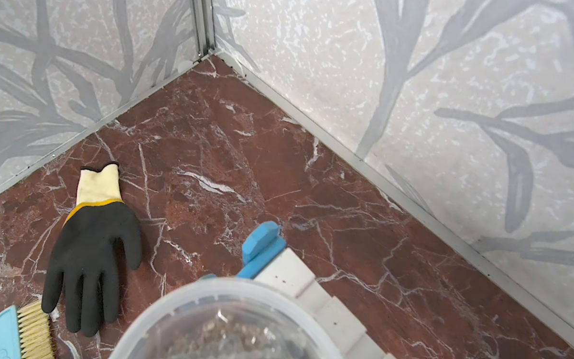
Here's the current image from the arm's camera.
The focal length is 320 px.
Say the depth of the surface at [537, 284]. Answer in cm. Around 48.0 centimeters.
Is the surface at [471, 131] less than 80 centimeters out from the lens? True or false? true
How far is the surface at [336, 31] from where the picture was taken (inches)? Roughly 18.9 inches from the viewpoint.
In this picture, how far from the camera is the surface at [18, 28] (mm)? It's roughly 414 millimeters from the lens.
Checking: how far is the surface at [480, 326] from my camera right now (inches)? Its depth is about 17.4 inches.
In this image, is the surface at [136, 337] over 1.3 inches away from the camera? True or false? true
